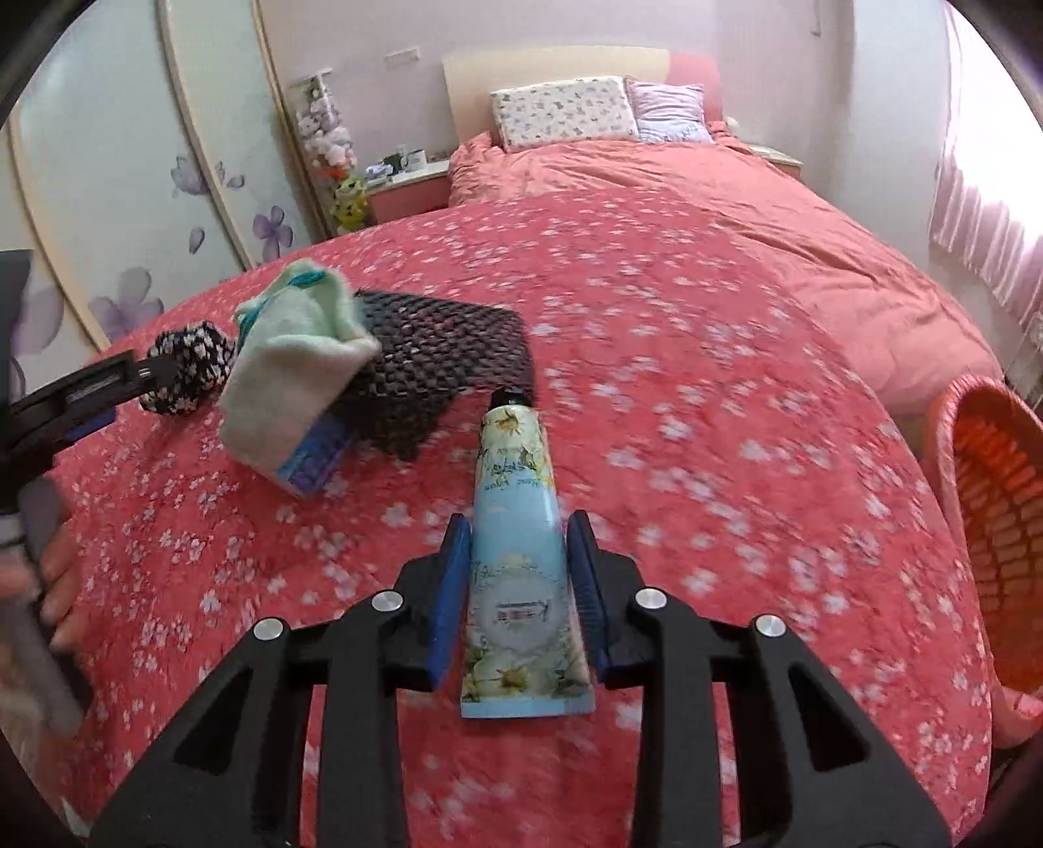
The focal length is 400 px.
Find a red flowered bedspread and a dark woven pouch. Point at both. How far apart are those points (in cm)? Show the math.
Red flowered bedspread: pixel (725, 451), depth ≈ 14.9 cm
Dark woven pouch: pixel (440, 348), depth ≈ 16.0 cm
Difference across the image ≈ 12.3 cm
Depth difference = 16.0 - 14.9 = 1.1 cm
Total distance = sqrt(difference across the image^2 + depth difference^2) = sqrt(12.3^2 + 1.1^2) = 12.3 cm
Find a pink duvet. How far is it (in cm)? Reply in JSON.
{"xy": [809, 239], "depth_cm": 80.2}
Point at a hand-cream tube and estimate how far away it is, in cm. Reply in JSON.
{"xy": [523, 649], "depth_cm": 8.6}
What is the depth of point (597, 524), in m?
0.14
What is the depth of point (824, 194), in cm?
195.8
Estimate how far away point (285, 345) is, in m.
0.12
